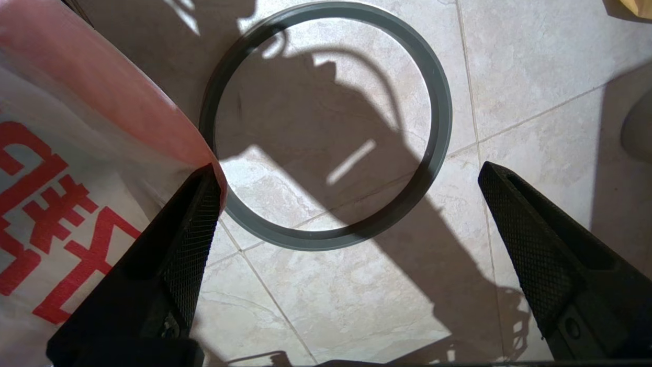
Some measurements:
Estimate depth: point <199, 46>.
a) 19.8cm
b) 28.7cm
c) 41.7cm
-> b
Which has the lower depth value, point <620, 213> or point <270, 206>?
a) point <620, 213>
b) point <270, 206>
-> b
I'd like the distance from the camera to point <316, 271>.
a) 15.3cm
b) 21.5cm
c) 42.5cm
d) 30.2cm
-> c
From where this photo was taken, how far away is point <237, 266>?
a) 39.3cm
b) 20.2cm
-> a
